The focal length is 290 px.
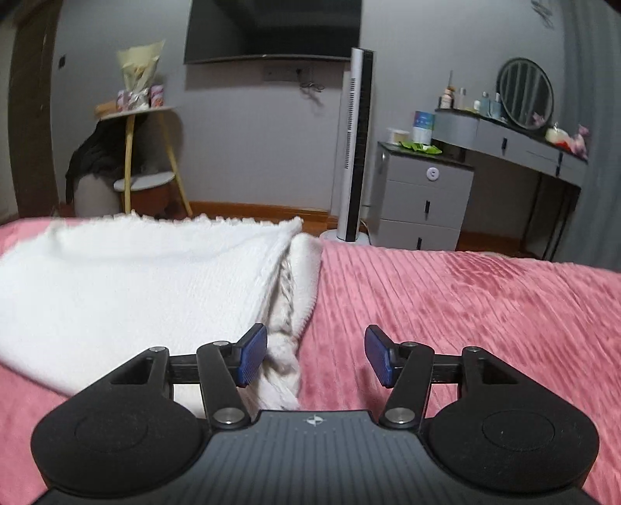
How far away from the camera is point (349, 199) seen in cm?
139.1

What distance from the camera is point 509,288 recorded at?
0.279 meters

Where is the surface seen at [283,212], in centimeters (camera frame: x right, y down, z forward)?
(-18.3, -30.7, 174.2)

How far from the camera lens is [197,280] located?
22.5cm

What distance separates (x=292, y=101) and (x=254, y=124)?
252 mm

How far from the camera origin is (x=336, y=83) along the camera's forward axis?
4.483 feet

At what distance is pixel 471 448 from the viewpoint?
41 millimetres

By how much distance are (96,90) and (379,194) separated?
81.76 inches

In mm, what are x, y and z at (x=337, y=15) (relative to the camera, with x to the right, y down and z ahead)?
(120, -1270, 1079)

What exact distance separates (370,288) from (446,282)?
0.090m

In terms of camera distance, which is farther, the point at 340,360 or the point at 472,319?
the point at 472,319

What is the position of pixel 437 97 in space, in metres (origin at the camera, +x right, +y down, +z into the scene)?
(0.655, -0.877, 1.254)

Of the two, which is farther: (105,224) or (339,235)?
(339,235)

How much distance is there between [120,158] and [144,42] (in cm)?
80.2

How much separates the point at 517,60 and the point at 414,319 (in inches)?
69.77

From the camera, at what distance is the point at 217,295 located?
0.689ft

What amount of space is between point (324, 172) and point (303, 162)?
13.6 centimetres

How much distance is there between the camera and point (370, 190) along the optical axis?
1468 mm

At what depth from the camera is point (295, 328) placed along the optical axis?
20.4 cm

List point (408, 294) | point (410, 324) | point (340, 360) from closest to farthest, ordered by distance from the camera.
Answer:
point (340, 360) → point (410, 324) → point (408, 294)

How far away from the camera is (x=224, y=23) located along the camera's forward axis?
3.667ft

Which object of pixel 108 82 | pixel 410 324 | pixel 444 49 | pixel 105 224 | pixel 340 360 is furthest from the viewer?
pixel 108 82

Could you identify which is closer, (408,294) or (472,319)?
(472,319)
